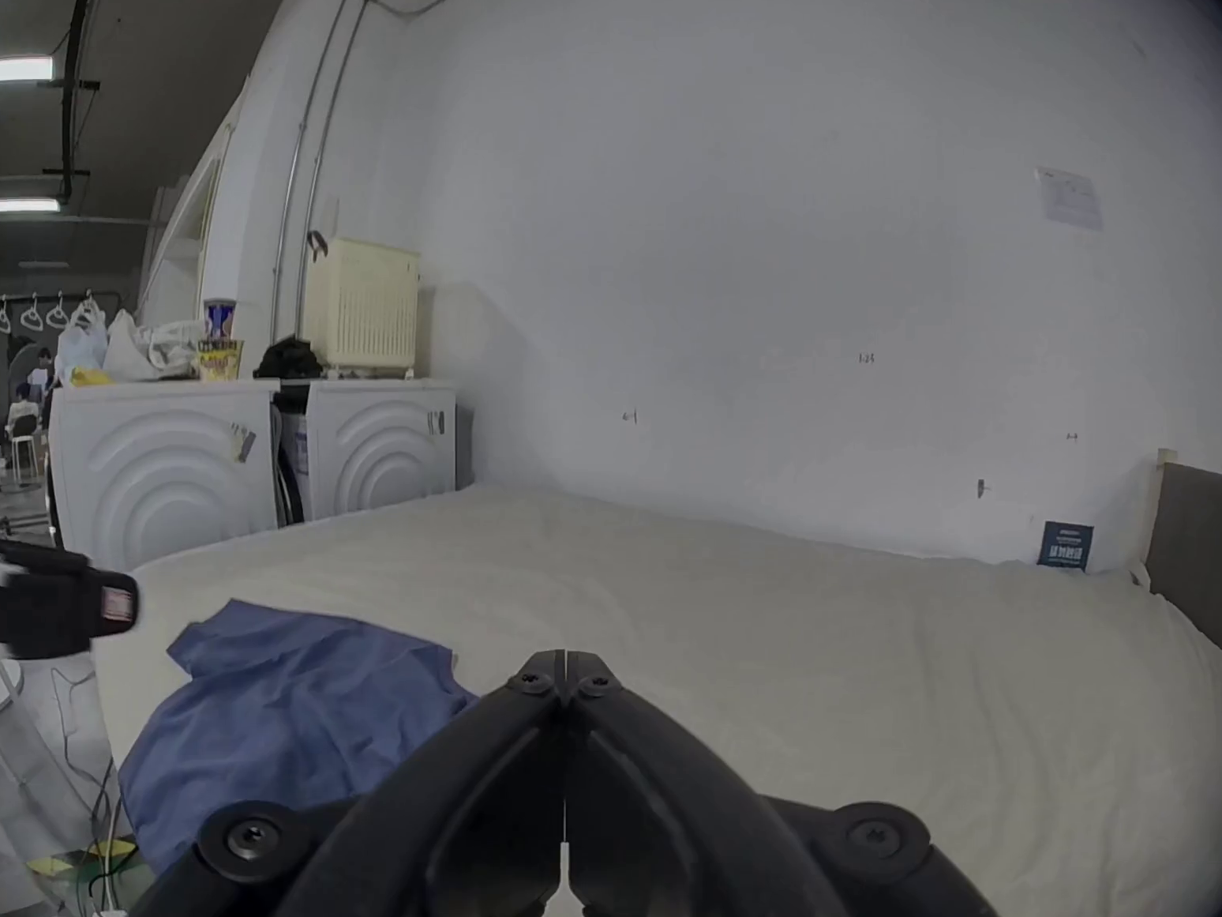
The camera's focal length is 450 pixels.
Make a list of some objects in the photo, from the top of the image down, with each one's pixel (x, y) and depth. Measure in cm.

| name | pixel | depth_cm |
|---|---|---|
| beige radiator | [360, 303] | 136.9 |
| black cloth | [290, 357] | 122.5 |
| yellow container | [219, 359] | 85.2 |
| white washing machine | [357, 445] | 116.4 |
| blue cloth | [290, 709] | 34.2 |

